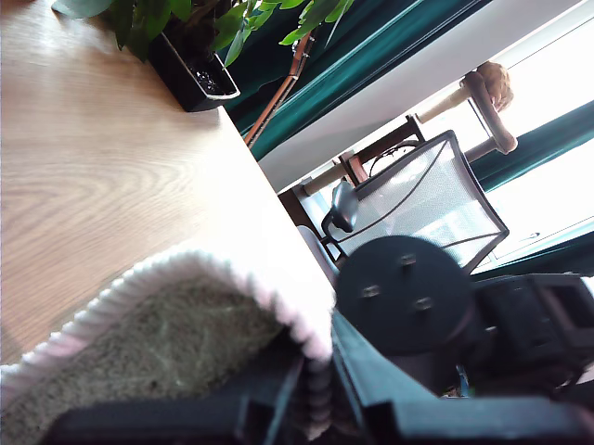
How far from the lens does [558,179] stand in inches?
95.35

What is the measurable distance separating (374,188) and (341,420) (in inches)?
47.57

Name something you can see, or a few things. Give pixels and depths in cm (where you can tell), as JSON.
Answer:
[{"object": "plant pot", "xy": [189, 73], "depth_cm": 55.3}, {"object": "corded hem", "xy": [316, 371], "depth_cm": 10.0}, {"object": "mesh chair", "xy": [419, 204]}]

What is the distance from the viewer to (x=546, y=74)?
221.9 cm

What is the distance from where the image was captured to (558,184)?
2.433 meters

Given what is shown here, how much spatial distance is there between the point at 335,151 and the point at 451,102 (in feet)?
2.081

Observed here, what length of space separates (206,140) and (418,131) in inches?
60.31

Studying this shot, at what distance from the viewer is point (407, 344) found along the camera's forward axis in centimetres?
17.4

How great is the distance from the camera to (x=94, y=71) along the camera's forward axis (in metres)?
0.462

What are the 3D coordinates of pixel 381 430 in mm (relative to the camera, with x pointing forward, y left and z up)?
(63, -12, -31)

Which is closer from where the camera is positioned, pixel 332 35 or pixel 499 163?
pixel 332 35

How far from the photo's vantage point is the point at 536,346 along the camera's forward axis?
0.216 metres

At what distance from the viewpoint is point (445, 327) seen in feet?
0.576

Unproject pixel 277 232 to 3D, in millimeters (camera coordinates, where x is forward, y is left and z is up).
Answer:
(644, 41, -7)

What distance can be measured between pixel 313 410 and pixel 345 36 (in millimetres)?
1524

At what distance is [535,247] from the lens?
256.6cm

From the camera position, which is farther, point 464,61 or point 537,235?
point 537,235

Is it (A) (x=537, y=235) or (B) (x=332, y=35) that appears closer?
(B) (x=332, y=35)
